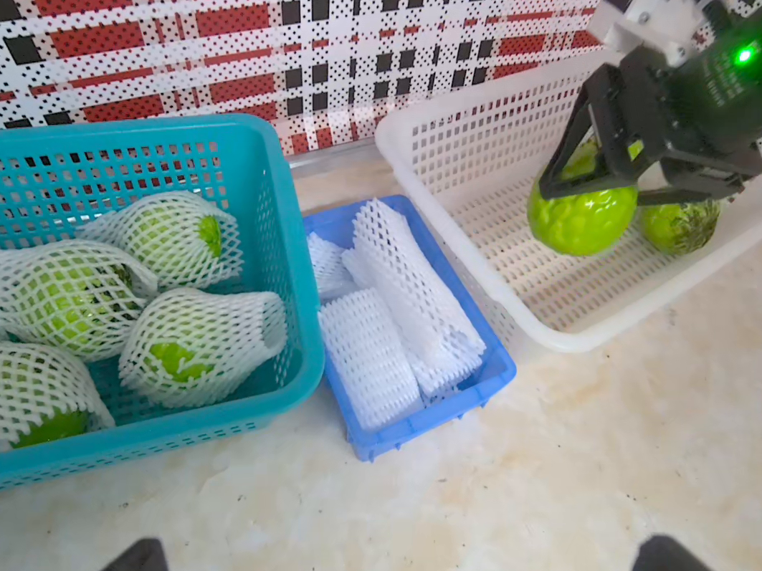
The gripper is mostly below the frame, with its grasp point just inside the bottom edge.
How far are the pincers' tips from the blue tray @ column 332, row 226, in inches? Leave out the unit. 14.1
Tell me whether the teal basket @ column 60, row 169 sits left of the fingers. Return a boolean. True
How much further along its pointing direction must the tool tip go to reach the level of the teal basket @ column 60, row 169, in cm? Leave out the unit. 32.9
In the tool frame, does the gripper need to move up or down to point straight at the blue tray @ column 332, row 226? down
